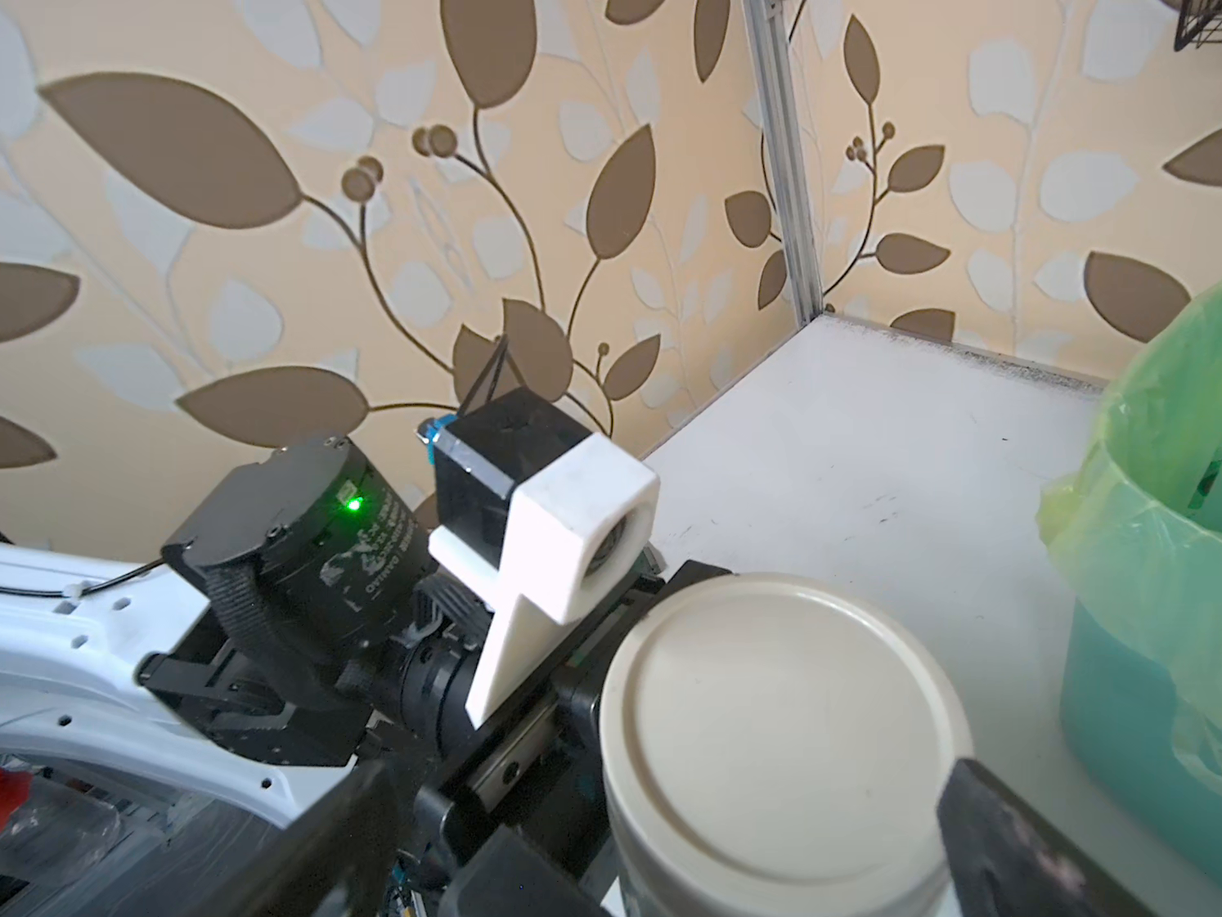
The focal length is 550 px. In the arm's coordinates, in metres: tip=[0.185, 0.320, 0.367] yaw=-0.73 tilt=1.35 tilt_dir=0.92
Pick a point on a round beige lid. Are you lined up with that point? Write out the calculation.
Round beige lid: at (786, 727)
Going straight down, the gripper lands at: (689, 827)
Offset right in the picture ≈ 0.021 m
Offset up in the picture ≈ 0.019 m
Picture right, in the arm's axes = (cos(yaw), sin(yaw)) = (cos(-0.73), sin(-0.73)) = (0.745, -0.667)
Picture up, in the arm's axes = (-sin(yaw), cos(yaw)) = (0.667, 0.745)
Move = offset right * picture right + offset up * picture up = 0.021 * (0.745, -0.667) + 0.019 * (0.667, 0.745) = (0.028, 0.000) m
Goal = tip + move = (0.185, 0.320) + (0.028, 0.000) = (0.213, 0.320) m
Distance to move = sqrt(0.028^2 + 0.000^2) = 0.028 m
Lined up (within 0.02 m)? 0.028 >= 0.02, so no
